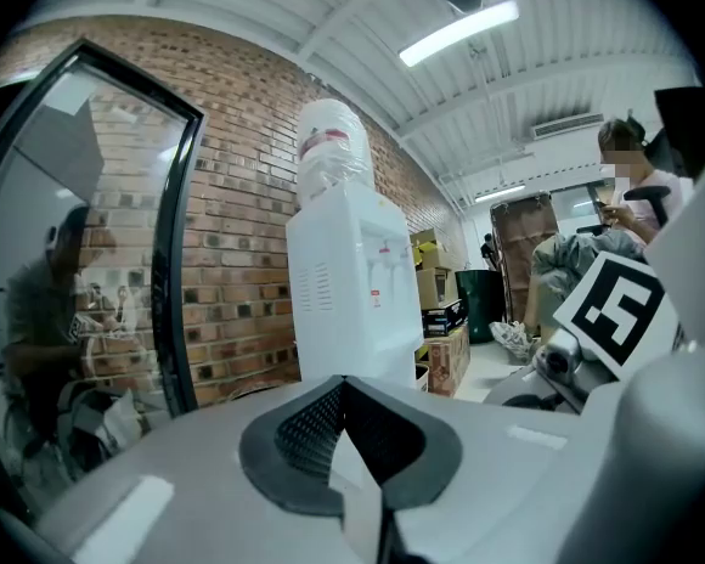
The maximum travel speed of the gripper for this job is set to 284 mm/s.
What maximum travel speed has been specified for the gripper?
The specified maximum travel speed is 284 mm/s.

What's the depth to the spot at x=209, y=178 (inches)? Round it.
20 in

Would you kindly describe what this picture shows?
A wide-angle view from a gripper shows a white water dispenser against a brick wall, with a reflective glass panel to the left and boxes and people to the right.

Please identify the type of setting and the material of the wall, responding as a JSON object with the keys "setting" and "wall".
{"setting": "indoor room", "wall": "brick"}

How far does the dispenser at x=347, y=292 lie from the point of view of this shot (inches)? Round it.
15 in

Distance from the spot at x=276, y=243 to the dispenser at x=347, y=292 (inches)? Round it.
17 in

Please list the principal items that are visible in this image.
Water dispenser, boxes, dark-framed glass panel, marker board, people, ceiling lights

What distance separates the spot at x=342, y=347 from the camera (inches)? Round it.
16 in

